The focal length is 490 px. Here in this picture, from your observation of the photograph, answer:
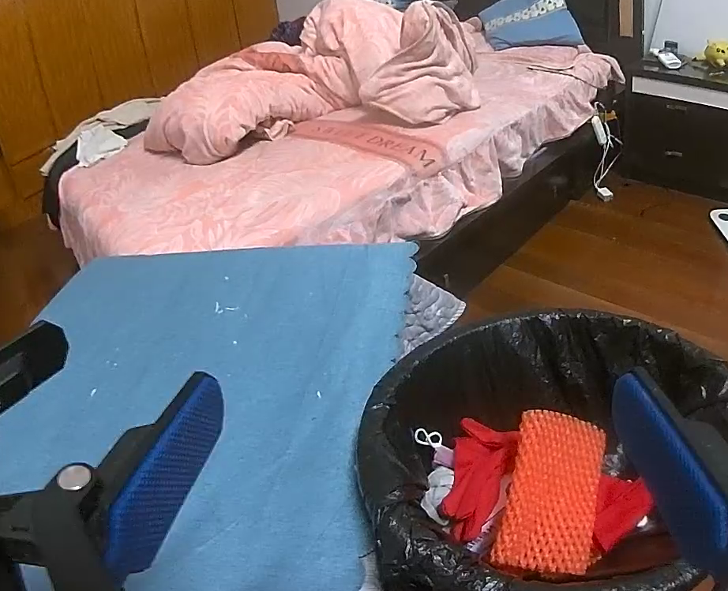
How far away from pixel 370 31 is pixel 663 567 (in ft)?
4.800

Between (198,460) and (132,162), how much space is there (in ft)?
5.106

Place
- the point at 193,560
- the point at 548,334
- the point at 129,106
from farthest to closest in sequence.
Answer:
the point at 129,106 → the point at 548,334 → the point at 193,560

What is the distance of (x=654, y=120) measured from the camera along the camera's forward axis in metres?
1.493

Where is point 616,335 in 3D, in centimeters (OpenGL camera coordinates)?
(26.0, -4.8, -45.7)

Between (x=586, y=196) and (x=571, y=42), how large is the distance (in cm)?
65.6

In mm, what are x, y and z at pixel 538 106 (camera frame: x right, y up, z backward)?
(533, 575, -1341)

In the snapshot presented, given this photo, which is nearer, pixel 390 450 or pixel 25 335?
pixel 25 335

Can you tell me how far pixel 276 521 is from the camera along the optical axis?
35.9 centimetres

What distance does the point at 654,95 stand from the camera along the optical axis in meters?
1.441

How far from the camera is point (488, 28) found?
6.136 ft

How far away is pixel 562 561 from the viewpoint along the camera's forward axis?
0.352 m

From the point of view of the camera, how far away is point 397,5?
225.5cm

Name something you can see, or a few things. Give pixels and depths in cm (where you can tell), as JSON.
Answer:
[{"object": "bed", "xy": [291, 187], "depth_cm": 102.3}, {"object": "blue cloth", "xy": [228, 376]}]

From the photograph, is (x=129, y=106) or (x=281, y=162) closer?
(x=281, y=162)

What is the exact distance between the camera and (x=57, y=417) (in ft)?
1.590

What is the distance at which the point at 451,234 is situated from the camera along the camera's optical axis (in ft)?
3.790

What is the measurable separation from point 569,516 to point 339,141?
1050 millimetres
